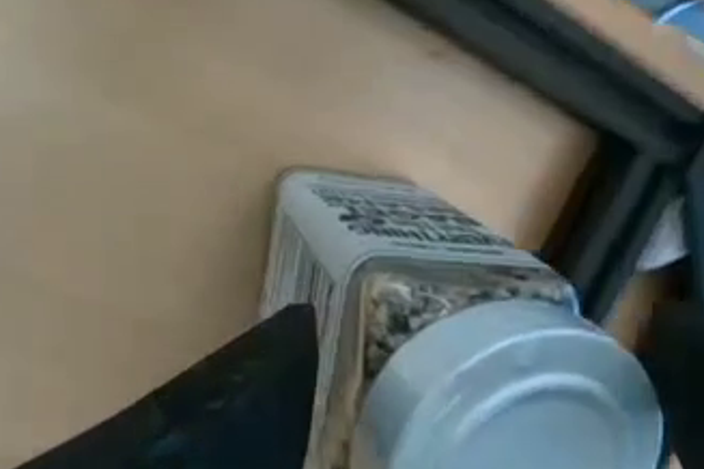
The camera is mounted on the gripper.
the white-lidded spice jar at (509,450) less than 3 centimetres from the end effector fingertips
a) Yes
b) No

a)

